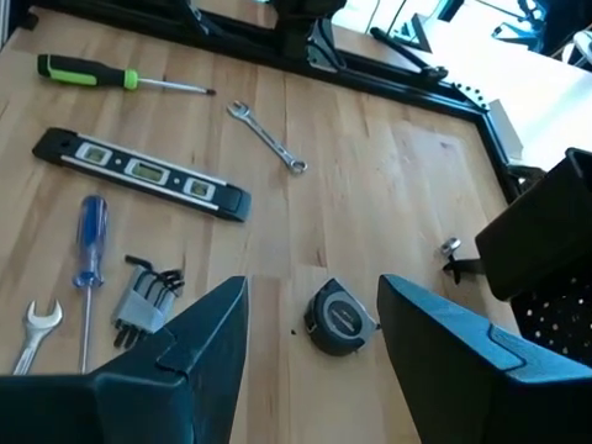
Suppose the frame were flipped horizontally; would the round tape measure then be rightward of the black level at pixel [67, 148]?
A: yes
B: no

B

From the camera's view, which way would the round tape measure have to be slid to move it toward the gripper, left or right?
A: left
B: right

A

Moving the black level which way, left or right, would make it less off-centre in the picture?
A: left
B: right

B

